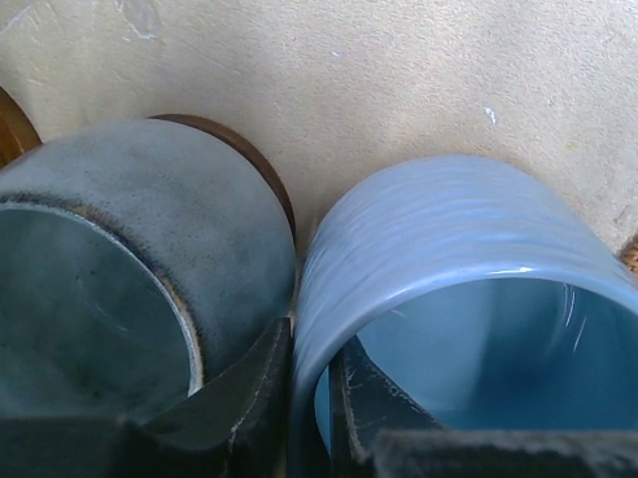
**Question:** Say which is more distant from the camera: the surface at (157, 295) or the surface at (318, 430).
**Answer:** surface at (157, 295)

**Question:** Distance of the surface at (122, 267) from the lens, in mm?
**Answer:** 201

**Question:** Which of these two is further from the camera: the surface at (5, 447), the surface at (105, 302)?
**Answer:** surface at (105, 302)

